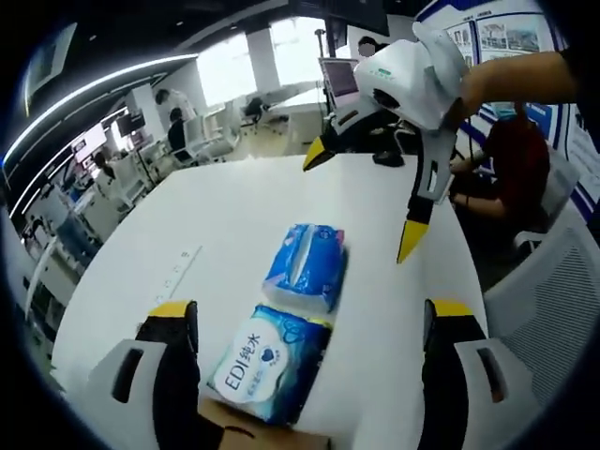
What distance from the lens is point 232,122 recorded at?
6.618 feet

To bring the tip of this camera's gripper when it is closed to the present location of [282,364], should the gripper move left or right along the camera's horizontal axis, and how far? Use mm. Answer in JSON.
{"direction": "left", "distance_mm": 24}

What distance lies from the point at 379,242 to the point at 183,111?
3.02 metres

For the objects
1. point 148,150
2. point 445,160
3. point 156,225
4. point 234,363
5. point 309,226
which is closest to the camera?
point 445,160

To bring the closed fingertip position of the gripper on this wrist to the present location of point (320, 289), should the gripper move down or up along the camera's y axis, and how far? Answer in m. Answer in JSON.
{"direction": "down", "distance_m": 0.043}

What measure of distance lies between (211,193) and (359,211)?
1.512ft

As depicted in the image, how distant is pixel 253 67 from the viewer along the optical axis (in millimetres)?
3690

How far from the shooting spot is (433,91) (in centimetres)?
9.1

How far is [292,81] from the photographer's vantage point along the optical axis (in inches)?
152.21

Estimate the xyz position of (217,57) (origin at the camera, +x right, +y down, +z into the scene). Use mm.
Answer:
(-2347, -4120, 3481)

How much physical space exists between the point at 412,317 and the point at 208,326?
1.029 ft

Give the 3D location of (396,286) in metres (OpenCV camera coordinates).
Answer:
(0.135, 0.107, 0.275)

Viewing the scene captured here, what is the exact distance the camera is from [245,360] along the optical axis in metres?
0.16

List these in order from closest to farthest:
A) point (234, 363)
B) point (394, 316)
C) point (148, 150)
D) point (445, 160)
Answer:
point (445, 160)
point (234, 363)
point (394, 316)
point (148, 150)

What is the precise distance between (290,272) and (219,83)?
5618mm

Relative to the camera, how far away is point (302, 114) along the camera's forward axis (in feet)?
6.63

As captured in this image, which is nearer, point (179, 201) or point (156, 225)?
point (156, 225)

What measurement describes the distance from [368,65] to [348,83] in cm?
79.8

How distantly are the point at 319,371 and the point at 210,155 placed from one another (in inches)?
90.91

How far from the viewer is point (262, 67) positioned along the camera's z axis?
368.7cm

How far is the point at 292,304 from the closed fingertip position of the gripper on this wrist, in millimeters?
164

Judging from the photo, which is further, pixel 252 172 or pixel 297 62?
pixel 297 62

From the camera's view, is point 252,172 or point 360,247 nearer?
point 360,247

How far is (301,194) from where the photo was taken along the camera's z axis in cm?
49.7

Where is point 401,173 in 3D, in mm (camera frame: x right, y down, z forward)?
(262, -122, 510)

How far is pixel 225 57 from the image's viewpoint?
137.60 inches

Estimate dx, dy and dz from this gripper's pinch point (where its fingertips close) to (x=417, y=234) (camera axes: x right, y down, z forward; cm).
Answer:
(10.1, -3.5, 3.6)
